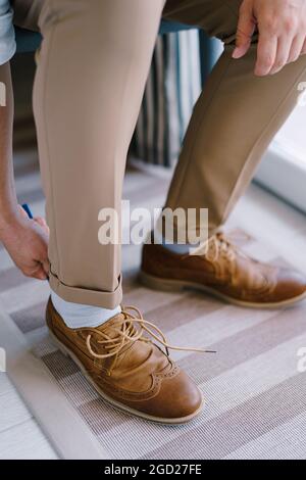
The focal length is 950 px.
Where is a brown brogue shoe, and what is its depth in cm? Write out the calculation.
Position in the image: (130, 367)
Endpoints: (48, 309), (197, 414)
Size in the image = √((197 - 48)² + (414 - 309)²) = 182 px
True size ≈ 26.4 cm
Distance = focal length · true size / size in the image = 950 · 26.4 / 182 = 137.8 cm
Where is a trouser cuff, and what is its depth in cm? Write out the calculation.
Position in the image: (87, 294)
Endpoints: (50, 286), (120, 300)
Size in the image = √((120 - 50)² + (300 - 286)²) = 71 px
True size ≈ 10.2 cm
Distance = focal length · true size / size in the image = 950 · 10.2 / 71 = 136.5 cm
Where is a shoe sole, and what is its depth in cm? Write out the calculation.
Position in the image: (117, 403)
Endpoints: (48, 328), (181, 424)
Size in the image = √((181 - 48)² + (424 - 328)²) = 164 px
True size ≈ 23.7 cm
Distance = focal length · true size / size in the image = 950 · 23.7 / 164 = 137.3 cm
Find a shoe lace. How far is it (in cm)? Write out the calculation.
Position in the image: (131, 335)
Endpoints: (86, 338), (213, 350)
Size in the image = √((213 - 86)² + (350 - 338)²) = 128 px
True size ≈ 18.8 cm
Distance = focal length · true size / size in the image = 950 · 18.8 / 128 = 139.5 cm
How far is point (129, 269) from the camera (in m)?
1.68
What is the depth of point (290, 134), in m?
1.85
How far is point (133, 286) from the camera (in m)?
1.64
